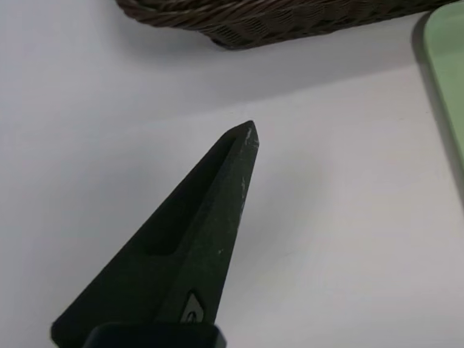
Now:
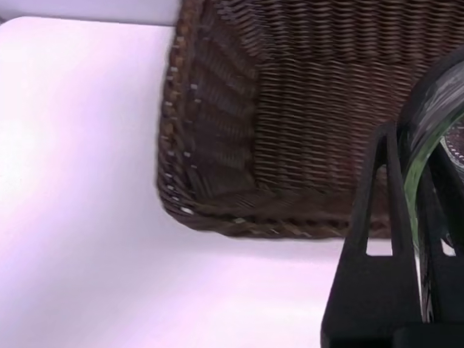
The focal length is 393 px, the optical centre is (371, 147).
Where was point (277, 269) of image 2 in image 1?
[265, 107]
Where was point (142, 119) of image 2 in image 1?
[89, 12]
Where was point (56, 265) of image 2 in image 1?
[42, 160]
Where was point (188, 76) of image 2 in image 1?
out of view
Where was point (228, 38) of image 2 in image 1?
out of view
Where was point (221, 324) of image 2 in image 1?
hidden
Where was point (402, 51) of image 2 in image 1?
out of view
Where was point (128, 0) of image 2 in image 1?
out of view
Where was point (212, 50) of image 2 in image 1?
out of view
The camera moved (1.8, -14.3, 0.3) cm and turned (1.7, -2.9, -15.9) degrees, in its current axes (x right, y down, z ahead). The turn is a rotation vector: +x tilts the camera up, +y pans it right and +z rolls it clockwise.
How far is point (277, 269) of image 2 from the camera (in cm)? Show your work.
Same point in image 1: (265, 107)
Lens distortion: small
Without the rotation = (265, 107) rotated by (-1.7, 2.9, 15.9) degrees = (299, 95)
Shift in y = 95 - 269 = -174 px
Pixels from centre = 95 - 147 = -52 px
Depth = (focal length * move down - pixels from centre * move ahead) / shift = (393 * (-14.3) - (-52) * 0.3) / (-174) = (-5619.9 - (-15.6)) / (-174) = -5604.3 / (-174) = 32.2 cm
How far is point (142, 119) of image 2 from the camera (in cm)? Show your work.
Same point in image 1: (89, 12)
Lens distortion: small
Without the rotation = (89, 12) rotated by (-1.7, 2.9, 15.9) degrees = (164, -37)
Shift in y = -37 - 119 = -156 px
Pixels from centre = -37 - 147 = -184 px
Depth = (focal length * move down - pixels from centre * move ahead) / shift = (393 * (-14.3) - (-184) * 0.3) / (-156) = (-5619.9 - (-55.2)) / (-156) = -5564.7 / (-156) = 35.7 cm
